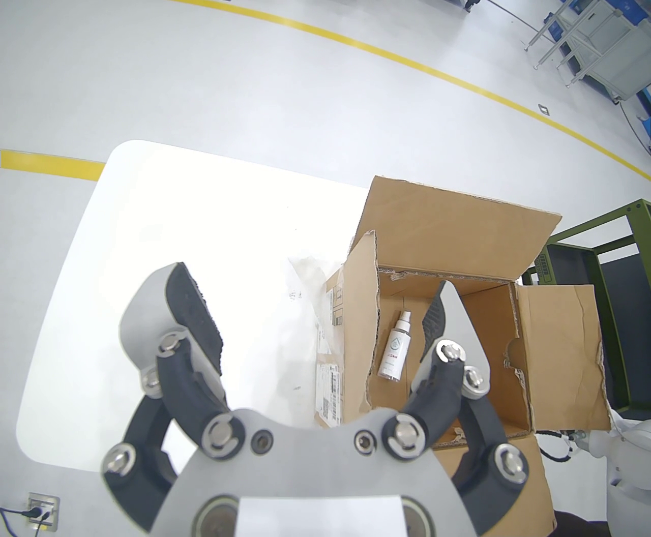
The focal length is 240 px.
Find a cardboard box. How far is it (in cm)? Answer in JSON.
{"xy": [419, 235], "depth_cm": 32.4}
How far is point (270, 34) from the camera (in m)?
1.534
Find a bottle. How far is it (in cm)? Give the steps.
Location: (394, 355)
Opposite edges: (387, 379), (407, 310)
Apparent span = sqrt((407 - 387)**2 + (379 - 310)**2) = 72 px
True span ~ 13.8 cm
Distance = focal length * true span / apparent span = 240 * 13.8 / 72 = 46.0 cm
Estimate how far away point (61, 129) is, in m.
1.054
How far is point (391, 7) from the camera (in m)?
1.984
